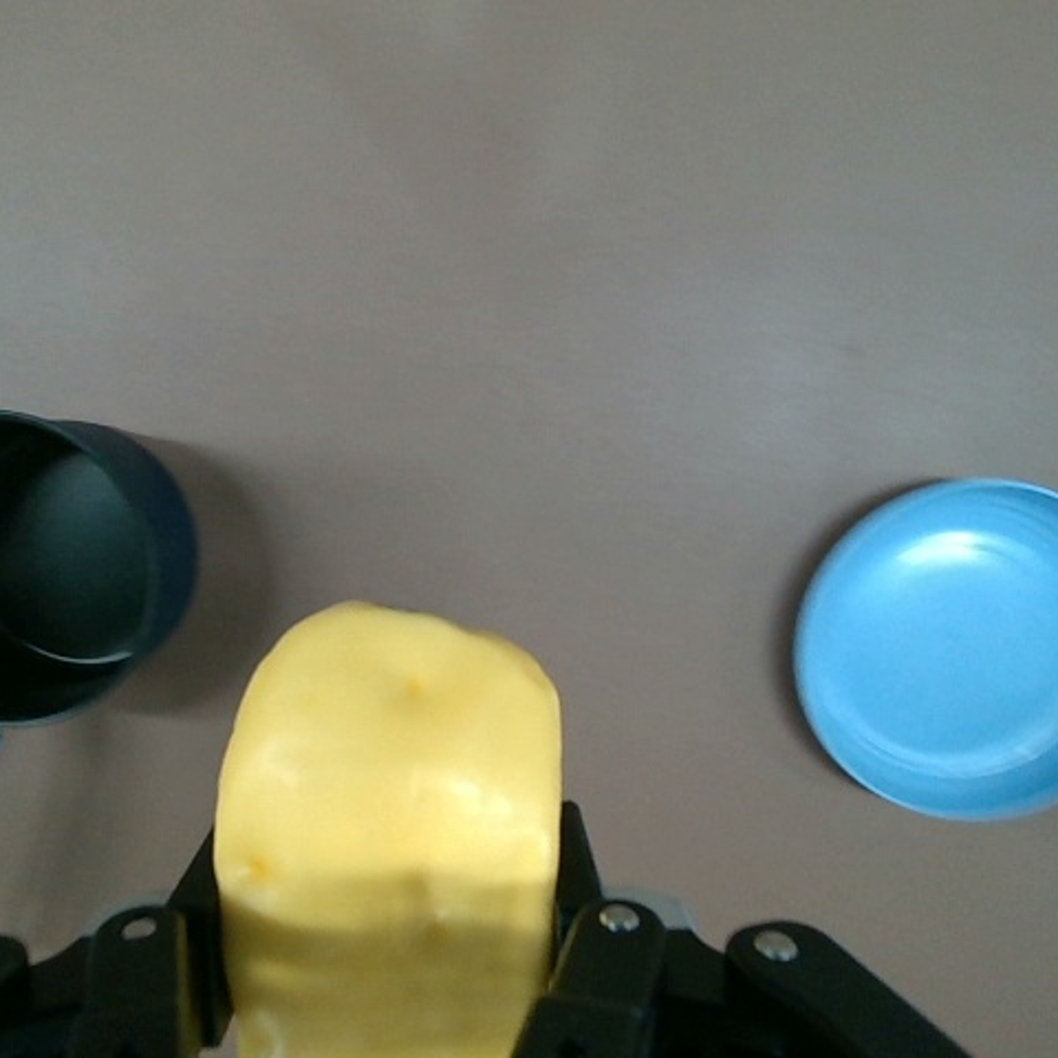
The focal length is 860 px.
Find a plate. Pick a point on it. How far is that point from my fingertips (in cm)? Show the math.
Where the fingertips would meet: pixel (400, 843), depth ≈ 16.4 cm
Plate: pixel (973, 633), depth ≈ 49.3 cm
Forward = object depth − fingertip depth = 49.3 − 16.4 = 32.9 cm
Right of the fingertips ≈ 31.1 cm
Down from the fingertips ≈ -0.1 cm
Total distance = √(forward² + right² + down²) = √(32.9² + 31.1² + (-0.1)²) = 45.3 cm
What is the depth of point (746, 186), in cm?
47.7
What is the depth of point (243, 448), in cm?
51.6
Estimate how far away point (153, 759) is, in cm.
54.4
